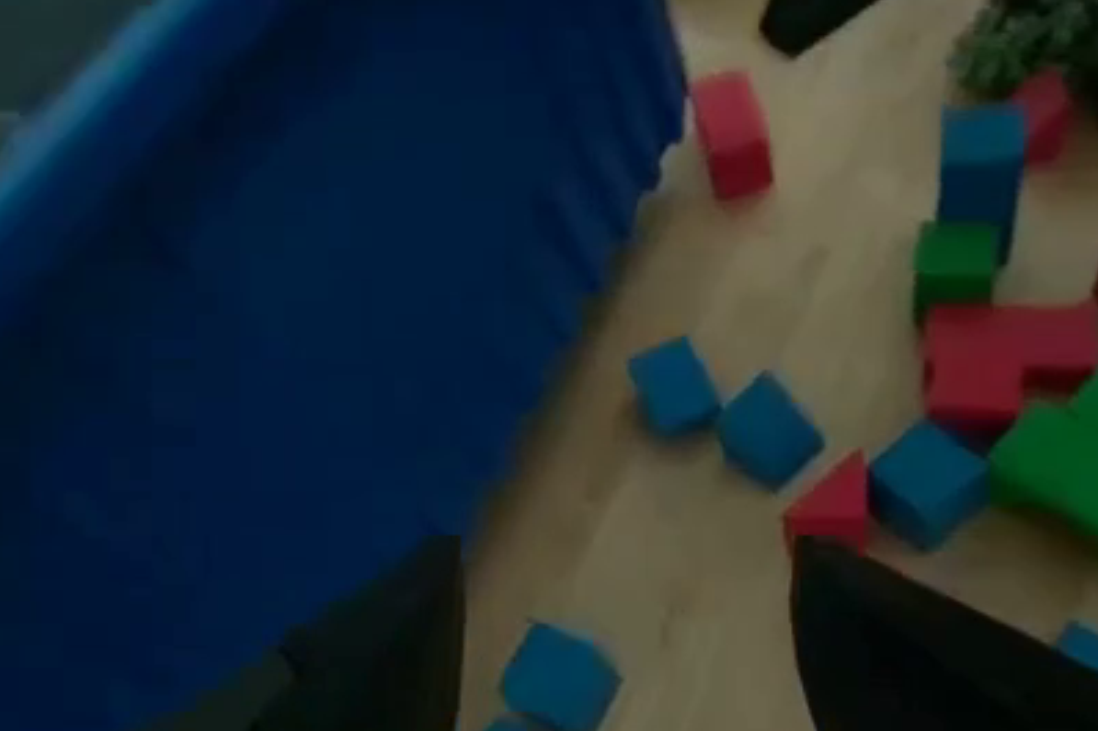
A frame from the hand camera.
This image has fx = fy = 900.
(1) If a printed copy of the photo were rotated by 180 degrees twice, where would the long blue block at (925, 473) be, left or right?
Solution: Right.
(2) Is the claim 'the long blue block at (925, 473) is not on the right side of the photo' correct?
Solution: No.
